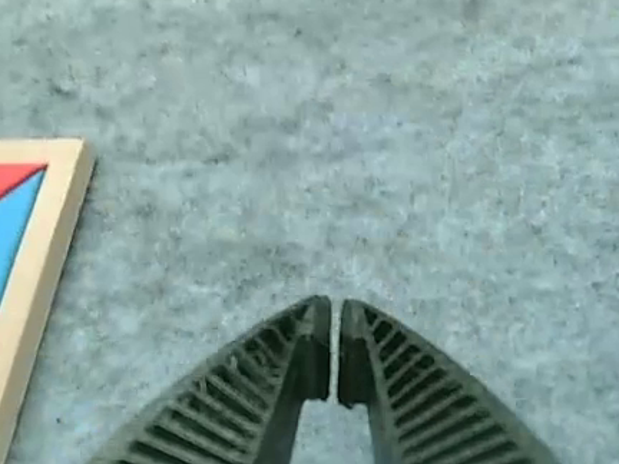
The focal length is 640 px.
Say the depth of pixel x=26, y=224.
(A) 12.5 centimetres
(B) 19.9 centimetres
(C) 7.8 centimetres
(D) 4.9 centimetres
(B) 19.9 centimetres
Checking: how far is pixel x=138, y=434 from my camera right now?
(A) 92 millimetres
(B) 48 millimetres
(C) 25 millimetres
(A) 92 millimetres
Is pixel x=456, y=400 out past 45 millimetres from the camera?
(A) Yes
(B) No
(A) Yes
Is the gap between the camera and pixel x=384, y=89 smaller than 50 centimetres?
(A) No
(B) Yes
(B) Yes
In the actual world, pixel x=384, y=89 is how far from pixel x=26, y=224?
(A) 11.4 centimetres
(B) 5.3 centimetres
(A) 11.4 centimetres
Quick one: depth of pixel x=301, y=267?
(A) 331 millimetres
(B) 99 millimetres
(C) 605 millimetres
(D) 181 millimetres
(D) 181 millimetres
